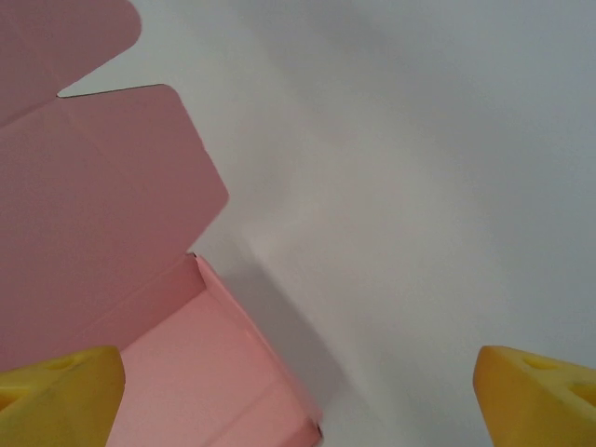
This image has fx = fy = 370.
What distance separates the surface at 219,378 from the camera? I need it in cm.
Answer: Maybe 20.6 centimeters.
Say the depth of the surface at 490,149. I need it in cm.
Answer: I'd say 26.7 centimeters.
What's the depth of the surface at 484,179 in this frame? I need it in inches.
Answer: Estimated at 10.1 inches.
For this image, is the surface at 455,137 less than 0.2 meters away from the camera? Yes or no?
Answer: No
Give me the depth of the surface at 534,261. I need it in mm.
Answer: The surface at 534,261 sits about 231 millimeters away.
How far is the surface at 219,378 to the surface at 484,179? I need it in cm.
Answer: Roughly 21.9 centimeters in a straight line.
